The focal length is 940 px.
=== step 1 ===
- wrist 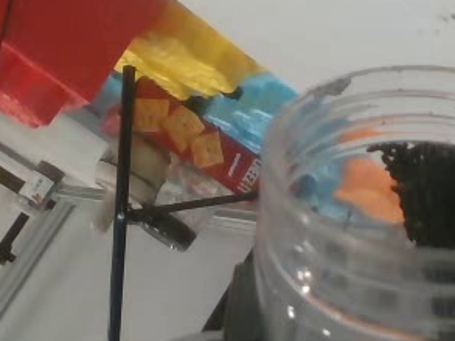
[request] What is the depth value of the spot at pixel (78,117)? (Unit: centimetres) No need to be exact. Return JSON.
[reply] {"estimate_cm": 134}
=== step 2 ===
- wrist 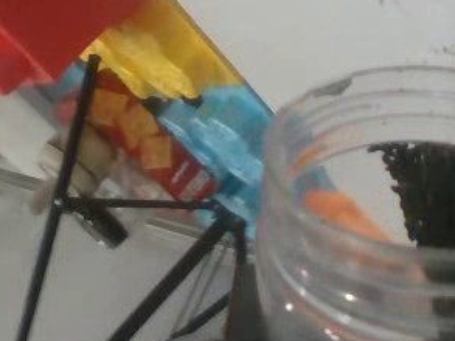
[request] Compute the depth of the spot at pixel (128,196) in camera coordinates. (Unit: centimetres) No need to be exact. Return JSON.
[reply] {"estimate_cm": 120}
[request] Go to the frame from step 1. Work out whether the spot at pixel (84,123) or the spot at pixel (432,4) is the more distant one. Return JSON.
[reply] {"estimate": "spot at pixel (84,123)"}
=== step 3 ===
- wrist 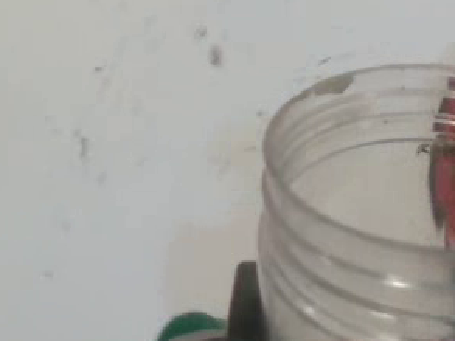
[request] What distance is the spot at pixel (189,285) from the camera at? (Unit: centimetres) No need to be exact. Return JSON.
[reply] {"estimate_cm": 48}
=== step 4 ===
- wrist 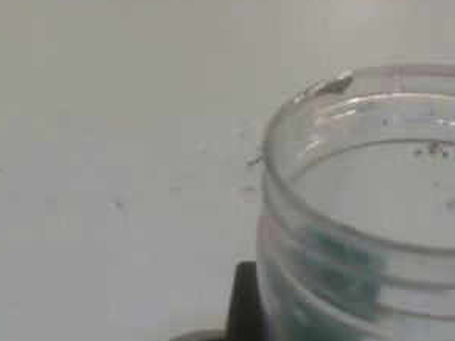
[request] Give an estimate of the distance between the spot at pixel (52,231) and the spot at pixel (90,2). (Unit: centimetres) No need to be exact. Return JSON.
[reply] {"estimate_cm": 26}
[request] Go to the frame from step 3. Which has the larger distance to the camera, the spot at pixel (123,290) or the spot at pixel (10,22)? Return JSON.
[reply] {"estimate": "spot at pixel (10,22)"}
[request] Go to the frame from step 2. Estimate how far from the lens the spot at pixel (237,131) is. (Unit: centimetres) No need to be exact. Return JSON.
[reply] {"estimate_cm": 100}
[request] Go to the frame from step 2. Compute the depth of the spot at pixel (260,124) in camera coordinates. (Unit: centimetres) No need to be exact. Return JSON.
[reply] {"estimate_cm": 101}
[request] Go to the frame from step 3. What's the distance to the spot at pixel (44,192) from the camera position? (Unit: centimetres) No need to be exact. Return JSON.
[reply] {"estimate_cm": 56}
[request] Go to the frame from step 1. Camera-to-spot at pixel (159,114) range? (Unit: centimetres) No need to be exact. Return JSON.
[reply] {"estimate_cm": 113}
